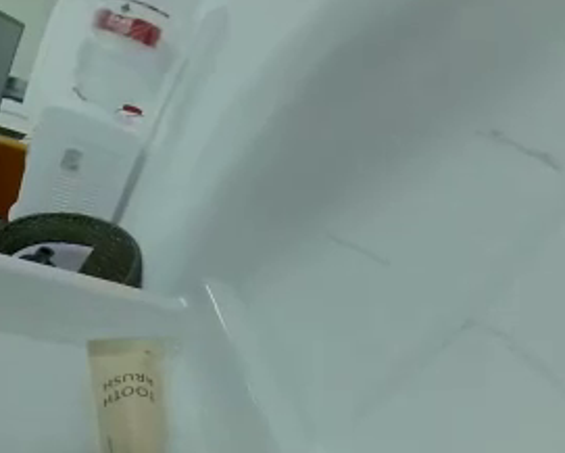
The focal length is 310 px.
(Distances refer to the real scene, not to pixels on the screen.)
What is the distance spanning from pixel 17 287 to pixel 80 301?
0.154 feet

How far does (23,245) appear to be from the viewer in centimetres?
60.3

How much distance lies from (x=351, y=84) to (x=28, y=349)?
309mm

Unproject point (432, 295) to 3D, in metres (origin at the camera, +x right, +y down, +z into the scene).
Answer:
(0.072, 0.028, 0.156)

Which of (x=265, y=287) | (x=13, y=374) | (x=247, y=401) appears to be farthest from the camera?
(x=265, y=287)

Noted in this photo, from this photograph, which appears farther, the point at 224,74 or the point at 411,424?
the point at 224,74

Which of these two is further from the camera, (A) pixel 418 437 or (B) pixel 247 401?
(B) pixel 247 401

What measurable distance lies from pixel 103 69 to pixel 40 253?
0.534 metres

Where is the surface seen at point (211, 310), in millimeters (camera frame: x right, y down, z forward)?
(-56, 67, 253)

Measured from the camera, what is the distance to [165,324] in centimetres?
22.8

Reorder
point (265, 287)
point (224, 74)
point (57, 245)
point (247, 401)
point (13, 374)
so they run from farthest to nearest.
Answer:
point (57, 245) > point (224, 74) > point (265, 287) > point (247, 401) > point (13, 374)

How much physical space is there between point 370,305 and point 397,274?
22mm

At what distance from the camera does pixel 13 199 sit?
3.586 ft

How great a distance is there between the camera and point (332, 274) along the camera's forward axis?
20.8cm

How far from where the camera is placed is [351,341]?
6.85 inches

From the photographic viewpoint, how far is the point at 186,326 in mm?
235

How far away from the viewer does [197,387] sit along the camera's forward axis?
0.184 meters

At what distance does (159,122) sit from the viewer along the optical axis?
3.005 feet

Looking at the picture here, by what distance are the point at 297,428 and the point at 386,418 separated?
5.6 cm

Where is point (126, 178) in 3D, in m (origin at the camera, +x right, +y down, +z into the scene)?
(-0.440, -0.164, 0.884)

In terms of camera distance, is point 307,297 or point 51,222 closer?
point 307,297

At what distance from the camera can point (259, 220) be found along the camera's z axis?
0.296 m

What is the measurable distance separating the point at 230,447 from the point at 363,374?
0.281 feet
